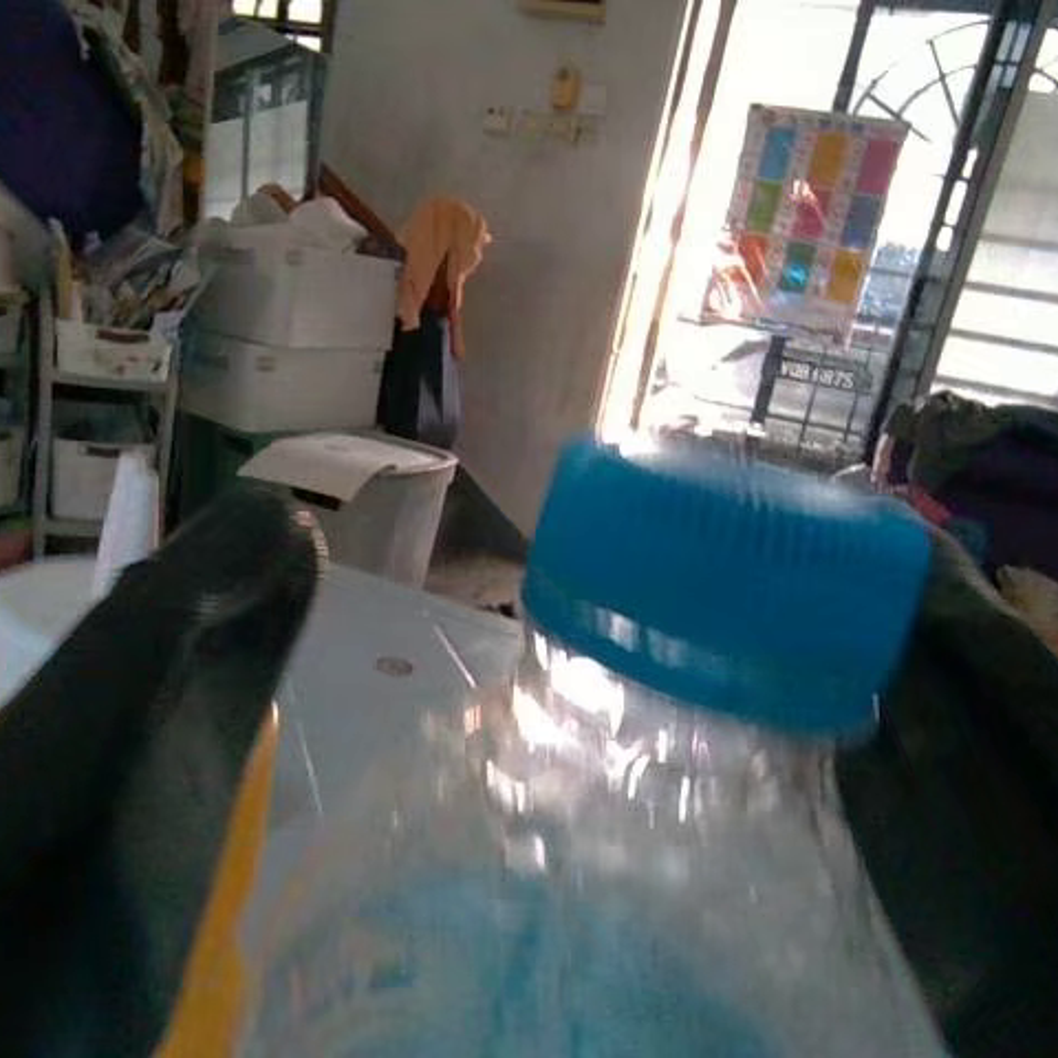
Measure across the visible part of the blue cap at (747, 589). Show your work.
Real span ≈ 3.0 cm
Opposite edges: (539, 528), (907, 636)
Span in the image = √((907 − 539)² + (636 − 528)²) = 384 px
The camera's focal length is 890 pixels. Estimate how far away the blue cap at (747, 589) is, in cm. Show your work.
Depth = focal length × real span / span in the image = 890 × 3.0 / 384 = 7.0 cm
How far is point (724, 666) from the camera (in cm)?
6.7
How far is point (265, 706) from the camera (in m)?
0.081
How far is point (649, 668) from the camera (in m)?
0.070
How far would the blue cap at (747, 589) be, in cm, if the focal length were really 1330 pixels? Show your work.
Depth = focal length × real span / span in the image = 1330 × 3.0 / 384 = 10.4 cm
